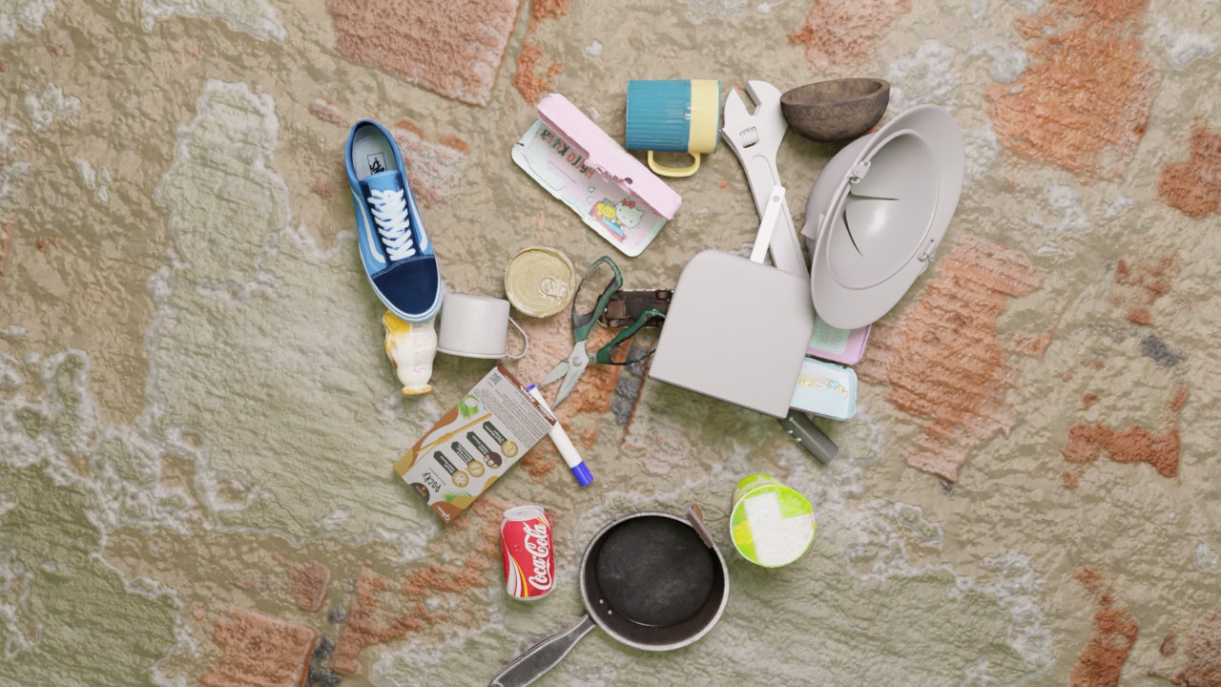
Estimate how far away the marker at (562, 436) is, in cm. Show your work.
Edges: (526, 386), (589, 484)
True span parallel to the image plane ≈ 14.6 cm
Span in the image = √((589 - 526)² + (484 - 386)²) = 117 px
Focal length ≈ 880 px
Distance from the camera = focal length · true span / span in the image = 880 · 14.6 / 117 = 109.8 cm
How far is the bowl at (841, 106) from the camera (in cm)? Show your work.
Edges: (781, 109), (889, 97)
True span parallel to the image plane ≈ 12.5 cm
Span in the image = √((889 - 781)² + (109 - 97)²) = 109 px
Distance from the camera = focal length · true span / span in the image = 880 · 12.5 / 109 = 100.9 cm
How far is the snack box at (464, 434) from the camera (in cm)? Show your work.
Edges: (420, 498), (528, 392)
True span parallel to the image plane ≈ 18.7 cm
Span in the image = √((528 - 420)² + (498 - 392)²) = 151 px
Distance from the camera = focal length · true span / span in the image = 880 · 18.7 / 151 = 109.0 cm
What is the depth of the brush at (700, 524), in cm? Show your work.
Edges: (691, 504), (710, 548)
True span parallel to the image plane ≈ 5.7 cm
Span in the image = √((710 - 691)² + (548 - 504)²) = 48 px
Distance from the camera = focal length · true span / span in the image = 880 · 5.7 / 48 = 104.5 cm
